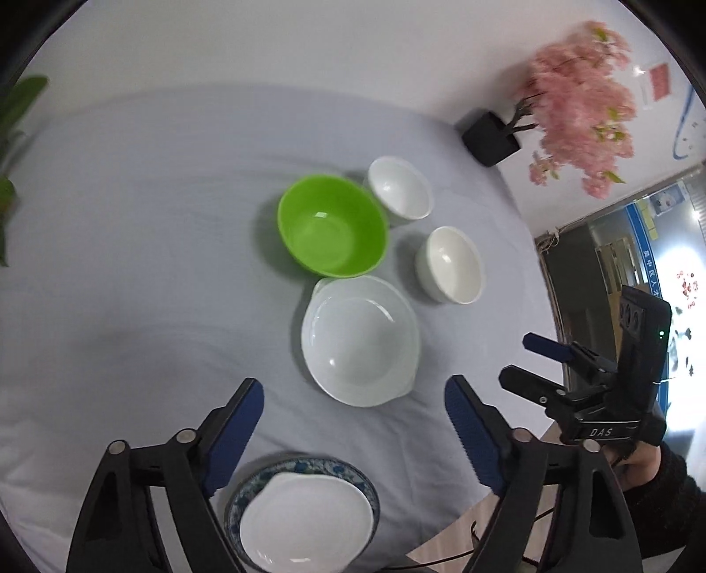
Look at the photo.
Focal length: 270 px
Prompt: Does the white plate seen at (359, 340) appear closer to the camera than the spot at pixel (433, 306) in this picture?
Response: Yes

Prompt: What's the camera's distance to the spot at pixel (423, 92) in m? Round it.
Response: 0.40 m

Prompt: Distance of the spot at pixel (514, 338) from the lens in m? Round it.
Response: 0.43 m

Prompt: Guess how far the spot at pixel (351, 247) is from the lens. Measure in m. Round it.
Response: 0.31 m

